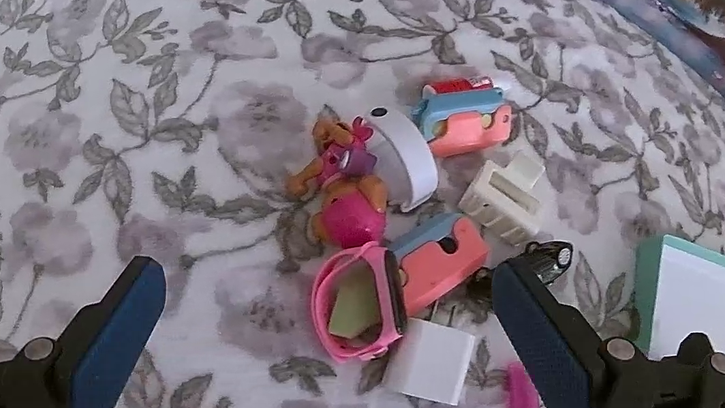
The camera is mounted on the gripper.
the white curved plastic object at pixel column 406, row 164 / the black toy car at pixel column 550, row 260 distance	10.8 cm
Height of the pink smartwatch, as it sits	4.0 cm
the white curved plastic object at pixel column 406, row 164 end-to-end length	6.3 cm
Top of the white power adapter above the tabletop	2.5 cm
